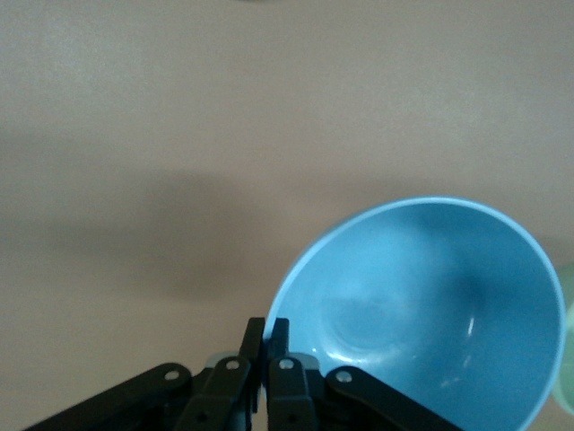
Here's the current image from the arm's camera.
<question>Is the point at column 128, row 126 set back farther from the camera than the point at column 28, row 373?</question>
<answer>no</answer>
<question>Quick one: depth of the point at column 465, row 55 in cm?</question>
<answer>36.1</answer>
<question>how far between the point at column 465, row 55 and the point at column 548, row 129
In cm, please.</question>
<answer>13.7</answer>
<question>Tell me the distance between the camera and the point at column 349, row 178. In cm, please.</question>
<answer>38.0</answer>
